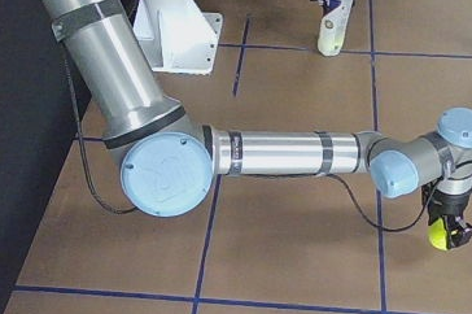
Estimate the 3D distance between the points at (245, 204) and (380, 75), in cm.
57.7
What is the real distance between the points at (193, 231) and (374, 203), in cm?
43.6
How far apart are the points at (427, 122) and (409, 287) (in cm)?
48.3
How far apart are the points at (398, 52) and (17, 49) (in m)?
1.035
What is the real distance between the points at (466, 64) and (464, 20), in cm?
20.7
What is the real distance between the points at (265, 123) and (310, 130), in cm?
12.4
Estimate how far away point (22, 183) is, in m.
1.210
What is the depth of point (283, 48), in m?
1.480
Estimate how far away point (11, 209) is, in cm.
116.9
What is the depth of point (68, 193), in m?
1.172
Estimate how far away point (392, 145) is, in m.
0.813
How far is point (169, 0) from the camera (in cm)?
129.1
